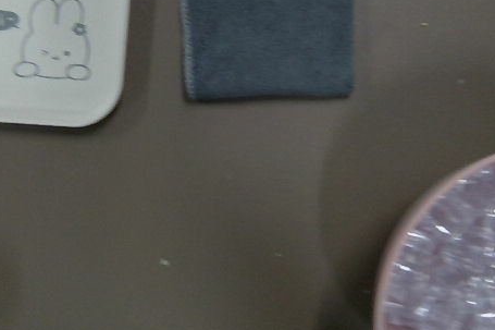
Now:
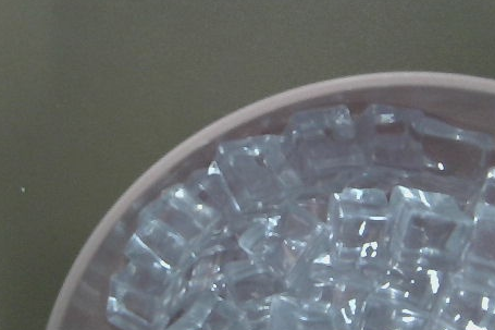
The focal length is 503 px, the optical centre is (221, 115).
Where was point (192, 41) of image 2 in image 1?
[368, 143]
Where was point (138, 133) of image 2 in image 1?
[347, 206]
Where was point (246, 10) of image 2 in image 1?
[398, 117]
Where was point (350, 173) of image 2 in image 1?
out of view
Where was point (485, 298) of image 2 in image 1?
out of view
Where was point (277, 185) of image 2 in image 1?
[465, 216]
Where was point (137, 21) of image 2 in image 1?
[332, 137]
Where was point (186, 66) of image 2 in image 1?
[368, 159]
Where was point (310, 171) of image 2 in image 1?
[482, 204]
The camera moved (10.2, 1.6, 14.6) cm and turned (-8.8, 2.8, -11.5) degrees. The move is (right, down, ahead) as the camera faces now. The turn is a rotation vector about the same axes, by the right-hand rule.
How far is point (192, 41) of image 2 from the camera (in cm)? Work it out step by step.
Match in image 1: (368, 143)
Lens distortion: small
With the camera's turn undone = (368, 143) rotated by (8.8, -2.8, 11.5) degrees = (341, 92)
Parallax in x = 341 - 192 = 149 px
Pixels from centre = 341 - 221 = 120 px
Depth = (focal length * move right - pixels from centre * move ahead) / parallax = (503 * 10.2 - 120 * 14.6) / 149 = (5130.6 - 1752) / 149 = 3378.6 / 149 = 22.7 cm
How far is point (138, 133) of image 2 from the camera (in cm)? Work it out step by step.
Match in image 1: (347, 206)
Lens distortion: small
With the camera's turn undone = (347, 206) rotated by (8.8, -2.8, 11.5) degrees = (307, 148)
Parallax in x = 307 - 138 = 169 px
Pixels from centre = 307 - 221 = 86 px
Depth = (focal length * move right - pixels from centre * move ahead) / parallax = (503 * 10.2 - 86 * 14.6) / 169 = (5130.6 - 1255.6) / 169 = 3875 / 169 = 22.9 cm
